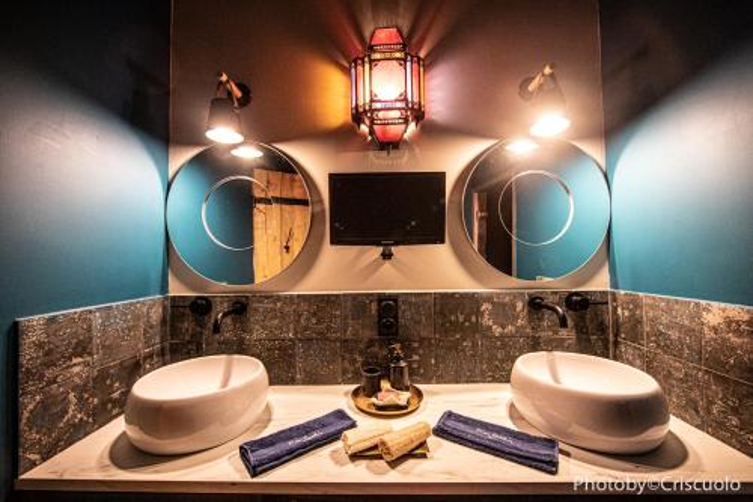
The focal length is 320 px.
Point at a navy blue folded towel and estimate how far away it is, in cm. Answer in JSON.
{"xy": [500, 440], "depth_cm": 96.4}
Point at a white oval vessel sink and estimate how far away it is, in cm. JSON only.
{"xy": [591, 401], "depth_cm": 91.8}
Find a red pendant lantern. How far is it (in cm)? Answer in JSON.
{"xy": [387, 88], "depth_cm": 130.5}
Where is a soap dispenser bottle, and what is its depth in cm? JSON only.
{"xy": [398, 368], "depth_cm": 122.5}
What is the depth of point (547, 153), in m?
1.388
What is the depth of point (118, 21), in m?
1.205
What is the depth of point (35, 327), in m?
0.923
